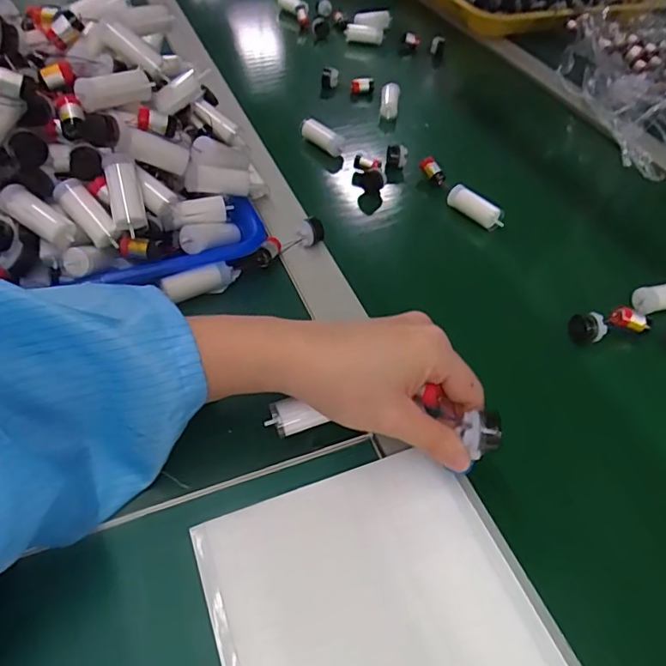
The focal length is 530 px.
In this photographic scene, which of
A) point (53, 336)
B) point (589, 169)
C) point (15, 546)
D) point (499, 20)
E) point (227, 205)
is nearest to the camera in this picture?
point (15, 546)

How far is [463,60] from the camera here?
1.067 m

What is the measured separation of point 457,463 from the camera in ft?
0.950

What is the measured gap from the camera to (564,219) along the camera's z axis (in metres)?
0.800

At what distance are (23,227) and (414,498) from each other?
30.4 cm

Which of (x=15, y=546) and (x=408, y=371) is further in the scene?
(x=408, y=371)

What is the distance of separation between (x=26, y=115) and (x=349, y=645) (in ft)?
1.208

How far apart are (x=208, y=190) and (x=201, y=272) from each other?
2.78 inches

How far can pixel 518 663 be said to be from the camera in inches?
9.93

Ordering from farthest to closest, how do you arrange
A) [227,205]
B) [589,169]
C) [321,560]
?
[589,169] > [227,205] > [321,560]

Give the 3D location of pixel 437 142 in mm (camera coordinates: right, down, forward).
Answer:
(252, -460, 1283)

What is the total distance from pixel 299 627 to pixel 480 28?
874 millimetres

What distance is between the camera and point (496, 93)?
1.181 m

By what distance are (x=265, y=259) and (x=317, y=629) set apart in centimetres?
25.5

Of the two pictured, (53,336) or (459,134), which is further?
(459,134)

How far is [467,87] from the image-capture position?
1.144m

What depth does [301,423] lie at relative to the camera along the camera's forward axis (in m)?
0.306

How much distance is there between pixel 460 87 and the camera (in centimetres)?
113.6

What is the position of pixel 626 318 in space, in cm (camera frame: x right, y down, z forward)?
(22.2, -1.1, 40.2)

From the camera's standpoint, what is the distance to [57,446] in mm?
274

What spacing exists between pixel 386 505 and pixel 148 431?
136 millimetres

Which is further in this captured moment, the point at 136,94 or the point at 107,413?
the point at 136,94

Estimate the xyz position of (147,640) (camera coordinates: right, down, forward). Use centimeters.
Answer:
(-15.5, 25.7, 44.4)
